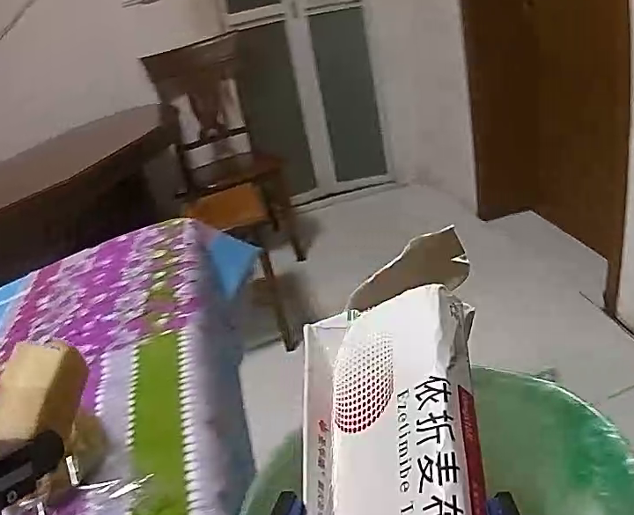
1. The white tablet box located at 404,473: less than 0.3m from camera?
Yep
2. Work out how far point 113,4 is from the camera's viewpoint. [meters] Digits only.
2.14
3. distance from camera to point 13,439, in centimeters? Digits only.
19
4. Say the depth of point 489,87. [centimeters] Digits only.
200
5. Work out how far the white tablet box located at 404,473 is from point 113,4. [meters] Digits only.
2.55
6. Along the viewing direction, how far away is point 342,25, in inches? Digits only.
97
